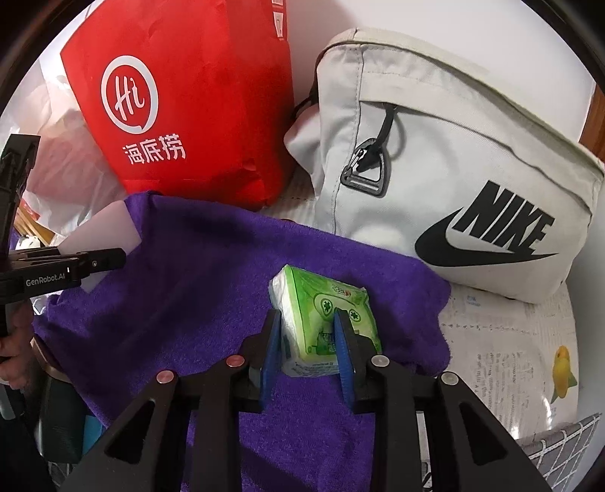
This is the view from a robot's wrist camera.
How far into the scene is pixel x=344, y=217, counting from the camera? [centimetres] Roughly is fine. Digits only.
17
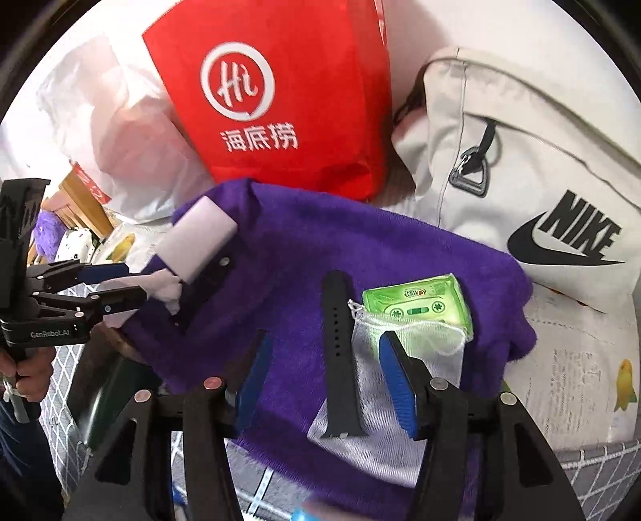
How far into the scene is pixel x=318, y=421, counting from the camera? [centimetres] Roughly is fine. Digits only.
15
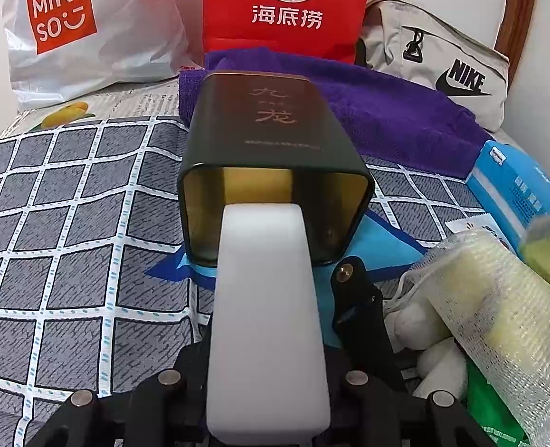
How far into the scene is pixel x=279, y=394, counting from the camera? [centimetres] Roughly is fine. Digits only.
6
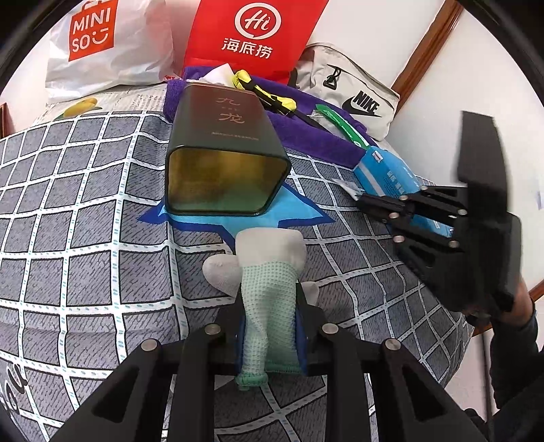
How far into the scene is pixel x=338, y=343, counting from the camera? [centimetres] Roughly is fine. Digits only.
7
